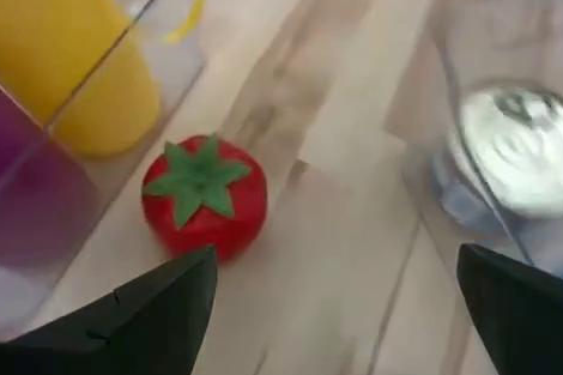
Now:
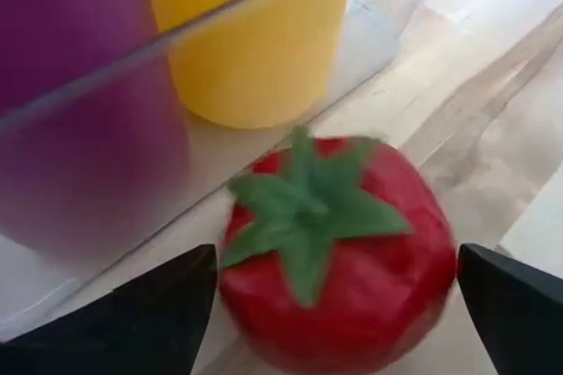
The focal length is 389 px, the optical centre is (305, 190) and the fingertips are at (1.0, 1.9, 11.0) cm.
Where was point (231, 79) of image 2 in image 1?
[91, 129]
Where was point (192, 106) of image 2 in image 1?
[79, 151]
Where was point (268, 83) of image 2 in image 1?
[116, 121]
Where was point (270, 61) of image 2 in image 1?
[109, 110]
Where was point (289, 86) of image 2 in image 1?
[131, 117]
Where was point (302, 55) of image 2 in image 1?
[128, 98]
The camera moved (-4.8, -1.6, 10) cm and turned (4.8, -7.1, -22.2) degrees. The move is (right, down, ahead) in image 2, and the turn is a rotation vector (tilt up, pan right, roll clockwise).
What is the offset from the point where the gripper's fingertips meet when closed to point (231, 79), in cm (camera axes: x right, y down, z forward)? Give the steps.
Same point in image 1: (91, 129)
Lens distortion: small
Without the rotation = (91, 129) rotated by (-4.8, 7.1, 22.2) degrees = (181, 102)
Parallax in x = 181 - 231 = -50 px
Pixels from centre = 181 - 305 = -124 px
Depth = (focal length * move right - pixels from centre * move ahead) / parallax = (389 * (-4.8) - (-124) * 10) / (-50) = (-1867.2 - (-1240)) / (-50) = -627.2 / (-50) = 12.5 cm
Right of the camera = (x - centre x) * depth / focal length = (231 - 305) * 12.5 / 389 = -2.4 cm
Down from the camera = (y - centre y) * depth / focal length = (79 - 190) * 12.5 / 389 = -3.6 cm
Offset = (right, down, depth) - fingertips = (-2.4, -3.6, 12.5) - (1.0, 1.9, 11.0) = (-3.4, -5.5, 1.5) cm
Between the fingers? no
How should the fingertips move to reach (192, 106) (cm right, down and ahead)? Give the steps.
Same point in image 1: (79, 151)
Lens distortion: small
Without the rotation = (79, 151) rotated by (-4.8, 7.1, 22.2) degrees = (163, 116)
Parallax in x = 163 - 192 = -29 px
Pixels from centre = 163 - 305 = -142 px
Depth = (focal length * move right - pixels from centre * move ahead) / parallax = (389 * (-4.8) - (-142) * 10) / (-29) = (-1867.2 - (-1420)) / (-29) = -447.2 / (-29) = 15.4 cm
Right of the camera = (x - centre x) * depth / focal length = (192 - 305) * 15.4 / 389 = -4.5 cm
Down from the camera = (y - centre y) * depth / focal length = (106 - 190) * 15.4 / 389 = -3.3 cm
Offset = (right, down, depth) - fingertips = (-4.5, -3.3, 15.4) - (1.0, 1.9, 11.0) = (-5.5, -5.2, 4.4) cm
Between the fingers? no
